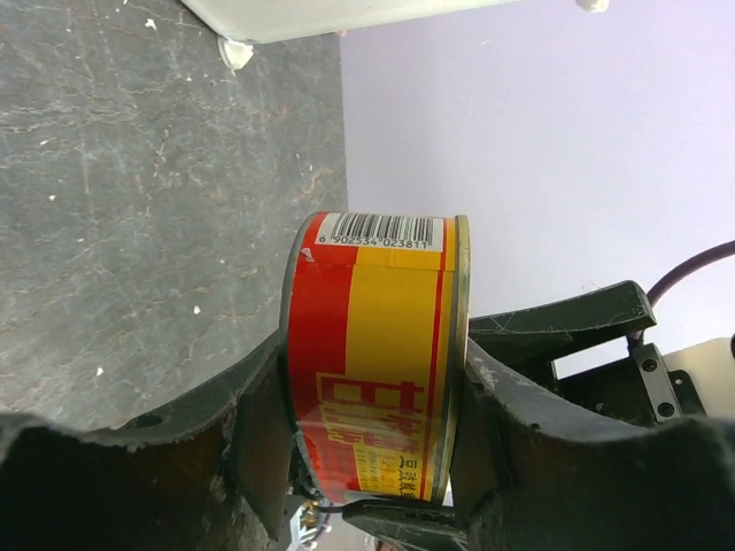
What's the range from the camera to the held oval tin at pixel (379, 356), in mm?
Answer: 102 mm
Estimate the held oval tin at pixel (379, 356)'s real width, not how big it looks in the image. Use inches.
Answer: 1.7 in
